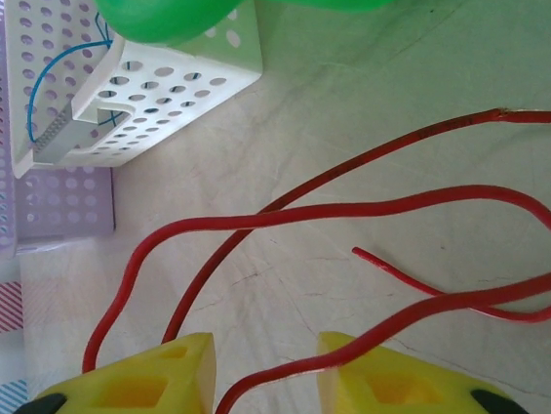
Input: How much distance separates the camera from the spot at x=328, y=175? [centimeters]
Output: About 16.9 cm
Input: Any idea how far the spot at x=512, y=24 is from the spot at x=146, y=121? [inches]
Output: About 7.3 in
